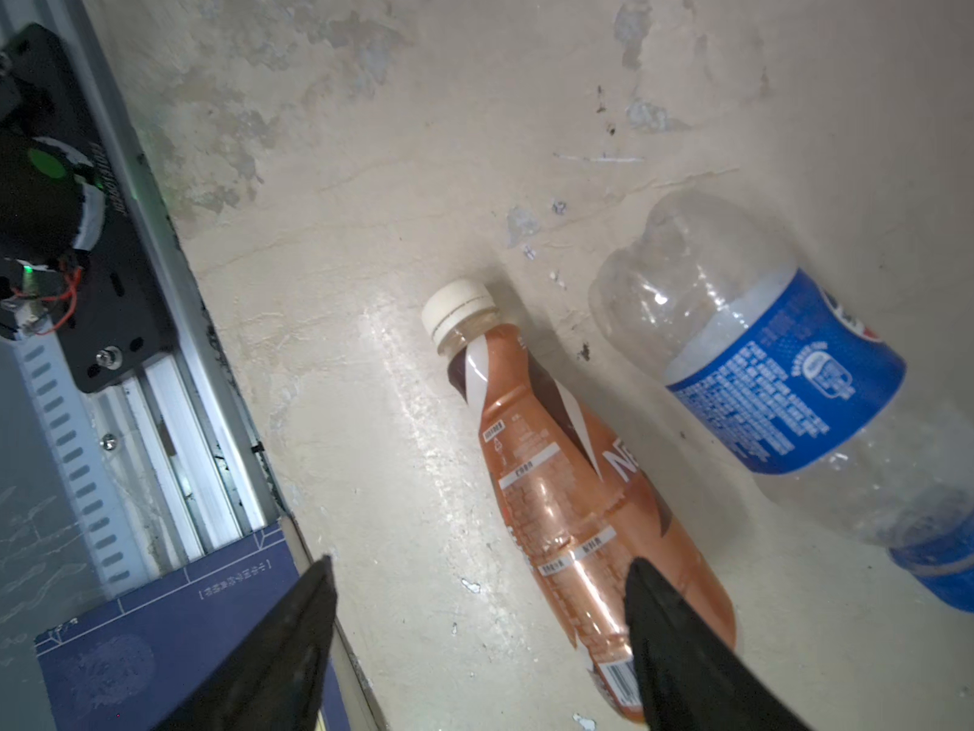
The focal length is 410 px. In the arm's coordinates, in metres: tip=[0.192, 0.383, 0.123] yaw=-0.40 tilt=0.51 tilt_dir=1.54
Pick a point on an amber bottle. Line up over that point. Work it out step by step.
Amber bottle: pixel (567, 494)
Where the gripper would land: (507, 508)
Error right in the picture ≈ 0.022 m
Error up in the picture ≈ 0.007 m
Picture right, in the arm's axes = (cos(yaw), sin(yaw)) = (cos(-0.40), sin(-0.40)) = (0.921, -0.389)
Picture up, in the arm's axes = (-sin(yaw), cos(yaw)) = (0.389, 0.921)
Move = error right * picture right + error up * picture up = 0.022 * (0.921, -0.389) + 0.007 * (0.389, 0.921) = (0.023, -0.002) m
New position = tip + move = (0.192, 0.383) + (0.023, -0.002) = (0.215, 0.381) m
Distance to move = sqrt(0.023^2 + (-0.002)^2) = 0.023 m
Lined up before the move (within 0.02 m)? 0.023 >= 0.02, so no
